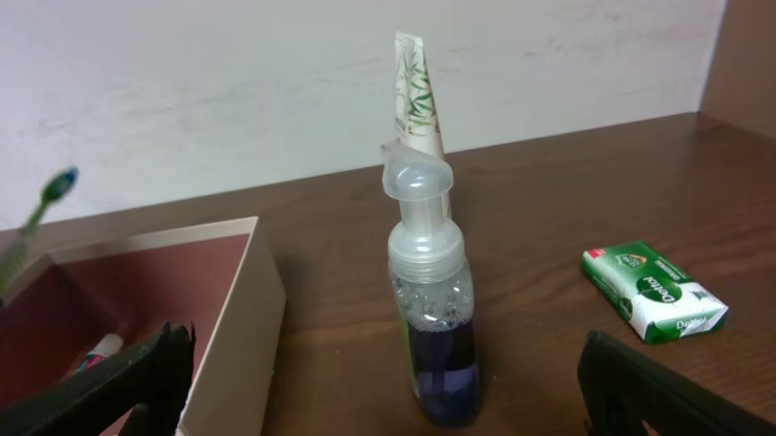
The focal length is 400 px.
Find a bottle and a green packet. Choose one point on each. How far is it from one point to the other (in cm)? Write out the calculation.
Bottle: at (427, 256), depth ≈ 19.3 cm
Green packet: at (669, 309), depth ≈ 27.2 cm
Difference across the image ≈ 18.4 cm
Depth difference = 27.2 - 19.3 = 7.9 cm
Distance = √(difference across the image² + depth difference²) = √(18.4² + 7.9²) = 20.0 cm
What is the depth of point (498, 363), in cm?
28.5
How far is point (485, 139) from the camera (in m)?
0.607
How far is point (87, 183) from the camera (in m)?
0.574
